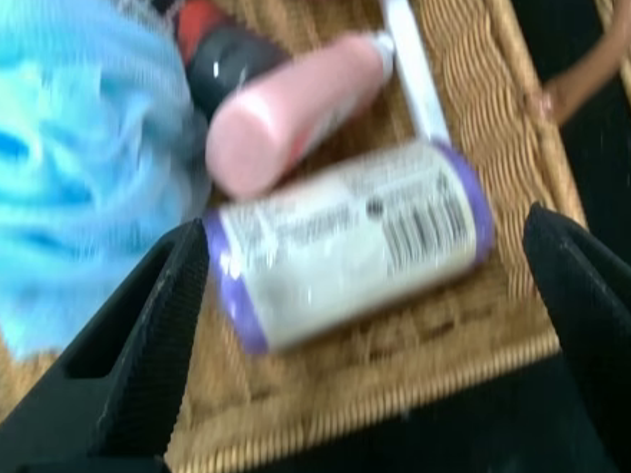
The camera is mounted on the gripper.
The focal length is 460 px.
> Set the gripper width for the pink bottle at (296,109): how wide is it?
About 3.6 centimetres, judging by the image.
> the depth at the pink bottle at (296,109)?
About 18.3 centimetres from the camera.
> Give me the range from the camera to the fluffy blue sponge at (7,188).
I'd estimate 12.6 centimetres.
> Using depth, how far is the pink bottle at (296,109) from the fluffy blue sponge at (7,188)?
They're about 10.2 centimetres apart.
